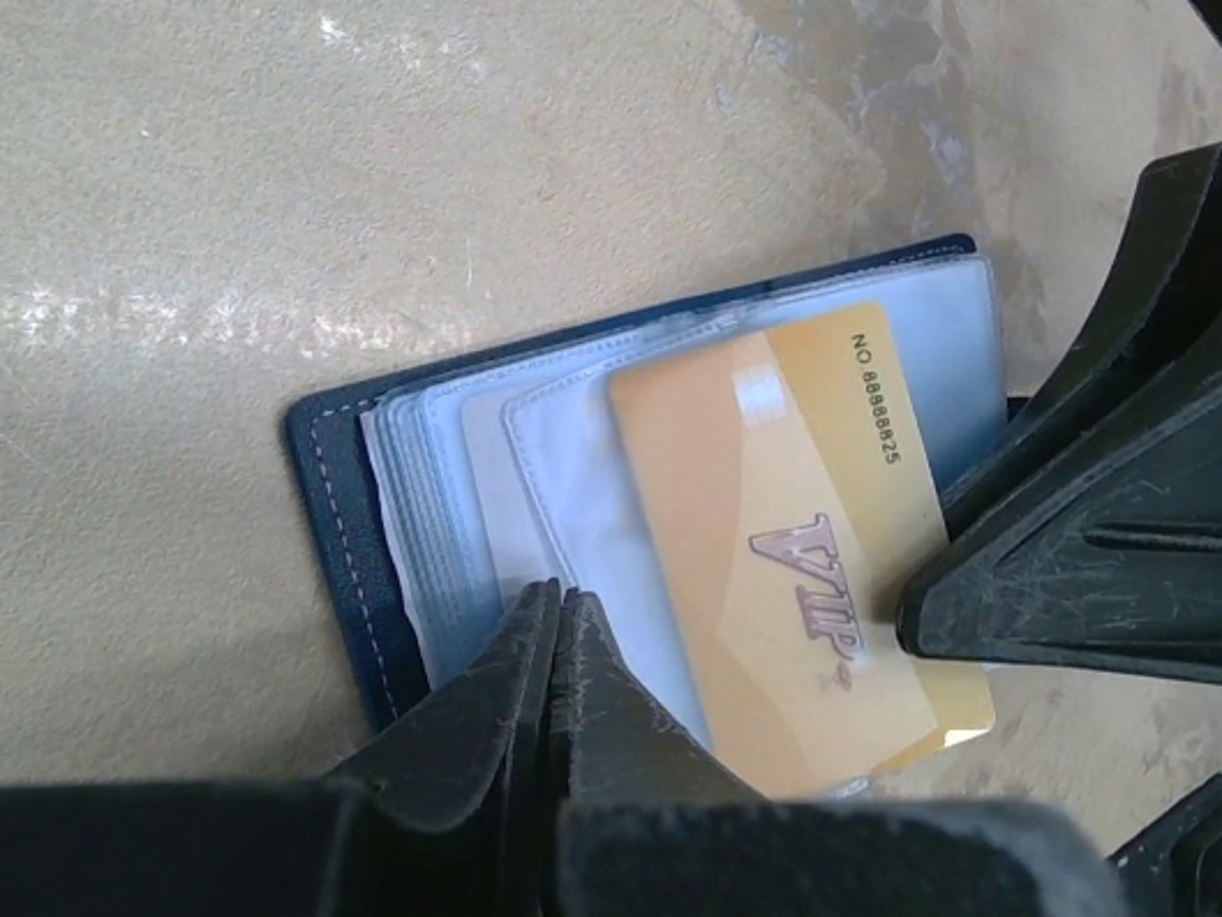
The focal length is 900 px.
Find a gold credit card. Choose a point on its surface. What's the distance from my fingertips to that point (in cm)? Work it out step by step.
Where the fingertips would meet: at (558, 609), depth ≈ 14.8 cm
Gold credit card: at (770, 442), depth ≈ 16.4 cm
Ahead = object depth - fingertip depth = 16.4 - 14.8 = 1.6 cm
Right of the fingertips ≈ 3.8 cm
Down from the fingertips ≈ -2.8 cm
Distance = √(ahead² + right² + down²) = √(1.6² + 3.8² + (-2.8)²) = 5.0 cm
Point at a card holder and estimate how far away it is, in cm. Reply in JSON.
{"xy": [324, 435], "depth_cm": 13.7}
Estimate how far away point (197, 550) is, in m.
0.129
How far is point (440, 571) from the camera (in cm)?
14.5
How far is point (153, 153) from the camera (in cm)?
12.3
